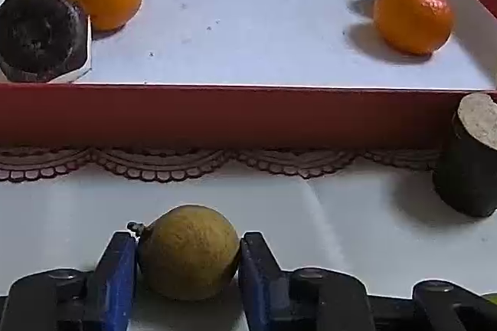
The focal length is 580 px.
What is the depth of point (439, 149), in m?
0.225
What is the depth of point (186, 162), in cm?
21.2
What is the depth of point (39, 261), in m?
0.169
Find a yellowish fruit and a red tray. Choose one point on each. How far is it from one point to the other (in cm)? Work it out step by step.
Yellowish fruit: pixel (188, 262), depth ≈ 13.9 cm
Red tray: pixel (230, 116), depth ≈ 20.3 cm
Gap in the image plane ≈ 3.8 cm
Depth gap = 20.3 − 13.9 = 6.4 cm
Straight-line distance = √(gap in the image plane² + depth gap²) = √(3.8² + 6.4²) = 7.4 cm
